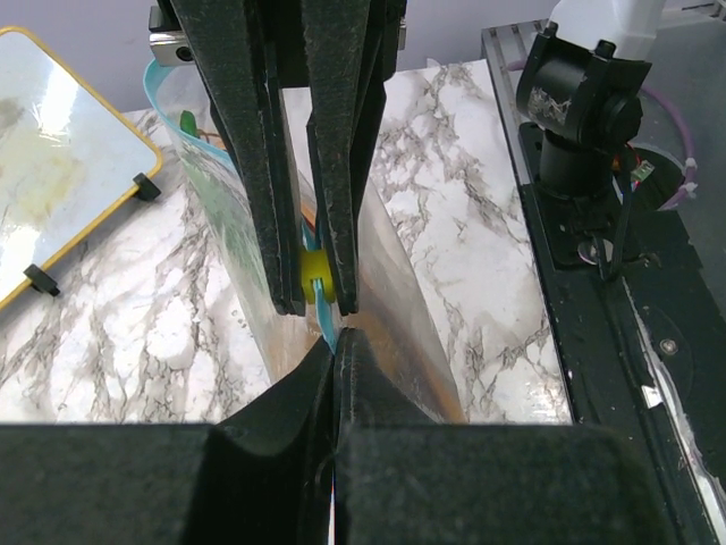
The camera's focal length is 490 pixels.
checking depth order, the point at [529, 115] or the point at [643, 453] nearer the camera? Reply in plain English. It looks like the point at [643, 453] is nearer.
In terms of depth, which comes first from the camera: the point at [635, 142] or the point at [313, 419]? Reply in plain English. The nearer one is the point at [313, 419].
Which is closest to the camera between the point at [427, 283] and the point at [260, 232]? Reply in plain English. The point at [260, 232] is the nearer one.
Is the point at [51, 365] more than 310mm from where the picture was taken? yes
